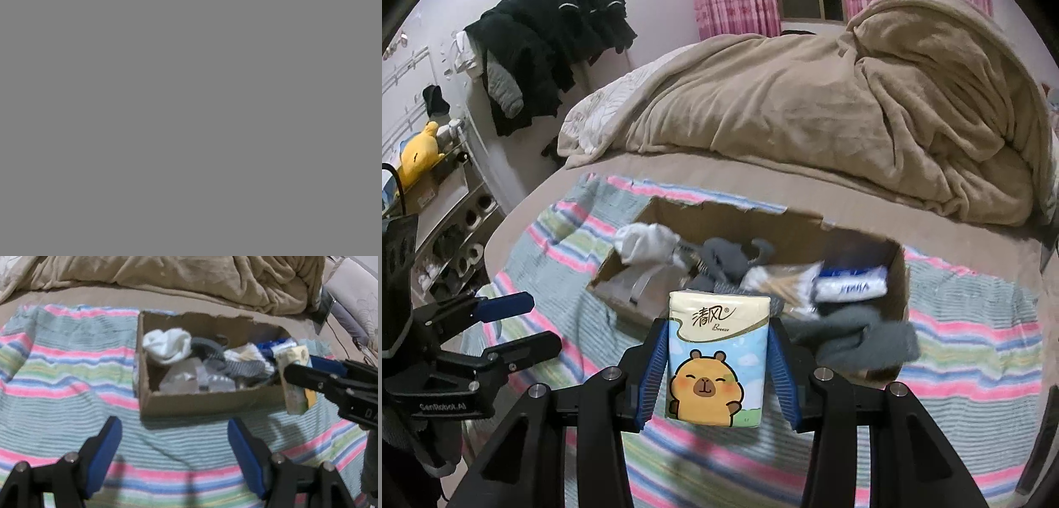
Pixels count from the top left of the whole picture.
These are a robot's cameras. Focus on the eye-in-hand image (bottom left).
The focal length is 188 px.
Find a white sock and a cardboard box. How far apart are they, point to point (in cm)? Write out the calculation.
White sock: at (168, 346), depth: about 18.6 cm
Cardboard box: at (205, 403), depth: about 19.8 cm
Gap in the image plane: about 7.1 cm
Depth gap = 19.8 - 18.6 = 1.2 cm
Straight-line distance = sqrt(gap in the image plane^2 + depth gap^2) = sqrt(7.1^2 + 1.2^2) = 7.2 cm
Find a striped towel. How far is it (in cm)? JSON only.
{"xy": [52, 395], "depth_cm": 21.2}
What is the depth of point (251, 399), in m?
0.214
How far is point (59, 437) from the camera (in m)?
0.176
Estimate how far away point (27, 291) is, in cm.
37.2
